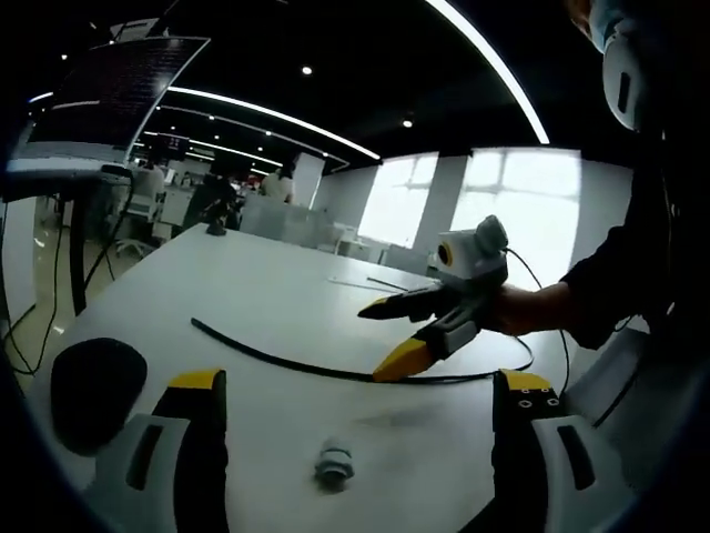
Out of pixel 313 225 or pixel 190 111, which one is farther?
pixel 190 111

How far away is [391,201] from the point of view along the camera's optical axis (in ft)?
14.90

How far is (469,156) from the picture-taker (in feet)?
9.87

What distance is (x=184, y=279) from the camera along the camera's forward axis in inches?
12.52

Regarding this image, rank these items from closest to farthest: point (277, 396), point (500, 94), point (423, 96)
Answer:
1. point (277, 396)
2. point (500, 94)
3. point (423, 96)

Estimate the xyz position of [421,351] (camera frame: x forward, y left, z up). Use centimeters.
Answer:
(17.7, -5.0, -6.7)

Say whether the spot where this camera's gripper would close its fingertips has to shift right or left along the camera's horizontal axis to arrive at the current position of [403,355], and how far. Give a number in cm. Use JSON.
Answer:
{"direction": "right", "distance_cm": 3.2}

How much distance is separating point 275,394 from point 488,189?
10.959ft

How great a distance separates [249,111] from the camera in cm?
399.5

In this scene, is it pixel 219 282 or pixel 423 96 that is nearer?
pixel 219 282

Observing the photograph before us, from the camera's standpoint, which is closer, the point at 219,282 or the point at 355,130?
the point at 219,282

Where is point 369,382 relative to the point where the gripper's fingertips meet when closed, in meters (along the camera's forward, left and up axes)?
(0.120, -0.009, -0.066)

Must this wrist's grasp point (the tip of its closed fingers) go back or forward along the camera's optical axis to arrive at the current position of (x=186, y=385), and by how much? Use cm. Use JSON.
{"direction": "back", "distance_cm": 4.6}

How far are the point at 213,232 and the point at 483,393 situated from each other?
90.9cm

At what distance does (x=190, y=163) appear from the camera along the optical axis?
456.6 centimetres

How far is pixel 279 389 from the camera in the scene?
18.1cm

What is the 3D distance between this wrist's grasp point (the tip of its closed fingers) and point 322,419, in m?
0.09

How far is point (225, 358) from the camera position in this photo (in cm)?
19.1

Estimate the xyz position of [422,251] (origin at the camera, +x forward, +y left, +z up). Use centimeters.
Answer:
(358.9, -99.2, 26.5)

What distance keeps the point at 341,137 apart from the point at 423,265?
3.42 metres

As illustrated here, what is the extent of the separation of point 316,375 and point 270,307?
0.553 ft

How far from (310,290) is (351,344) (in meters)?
0.23

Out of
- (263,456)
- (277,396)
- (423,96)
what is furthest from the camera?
(423,96)

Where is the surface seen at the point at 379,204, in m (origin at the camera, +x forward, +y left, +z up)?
(4.861, -0.448, 1.350)

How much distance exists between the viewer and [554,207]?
1874 mm

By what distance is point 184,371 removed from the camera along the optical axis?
145 millimetres

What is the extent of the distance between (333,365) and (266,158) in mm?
6554
